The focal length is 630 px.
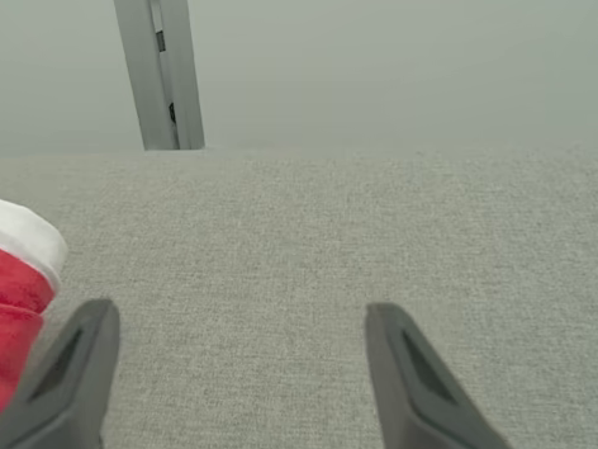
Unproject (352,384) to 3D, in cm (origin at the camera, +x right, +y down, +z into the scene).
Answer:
(2.0, 6.0, 23.3)

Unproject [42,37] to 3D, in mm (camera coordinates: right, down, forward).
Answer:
(-289, -212, 689)

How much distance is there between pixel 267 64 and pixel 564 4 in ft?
0.987

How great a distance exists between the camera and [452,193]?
362 mm

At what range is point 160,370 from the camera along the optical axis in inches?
9.37

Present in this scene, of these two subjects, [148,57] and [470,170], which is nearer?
[470,170]

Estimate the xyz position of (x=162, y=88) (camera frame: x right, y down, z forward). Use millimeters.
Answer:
(-157, -157, 720)

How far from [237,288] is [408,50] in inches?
19.01

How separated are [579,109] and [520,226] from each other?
0.456 metres

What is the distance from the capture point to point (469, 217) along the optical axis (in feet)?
1.101

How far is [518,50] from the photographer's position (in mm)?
690

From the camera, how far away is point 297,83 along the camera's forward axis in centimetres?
71.3

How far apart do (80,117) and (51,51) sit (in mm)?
82

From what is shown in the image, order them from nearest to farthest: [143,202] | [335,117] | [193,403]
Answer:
1. [193,403]
2. [143,202]
3. [335,117]

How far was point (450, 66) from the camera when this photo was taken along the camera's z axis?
69.9 centimetres

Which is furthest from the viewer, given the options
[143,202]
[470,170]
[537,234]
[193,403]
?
[470,170]

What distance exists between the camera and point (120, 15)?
678mm

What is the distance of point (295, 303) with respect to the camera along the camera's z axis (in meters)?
0.271

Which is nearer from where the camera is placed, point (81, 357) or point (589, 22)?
point (81, 357)

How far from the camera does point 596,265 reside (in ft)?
0.976

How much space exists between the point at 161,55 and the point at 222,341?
525 millimetres

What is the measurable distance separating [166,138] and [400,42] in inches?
11.29

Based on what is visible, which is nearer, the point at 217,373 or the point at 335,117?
the point at 217,373
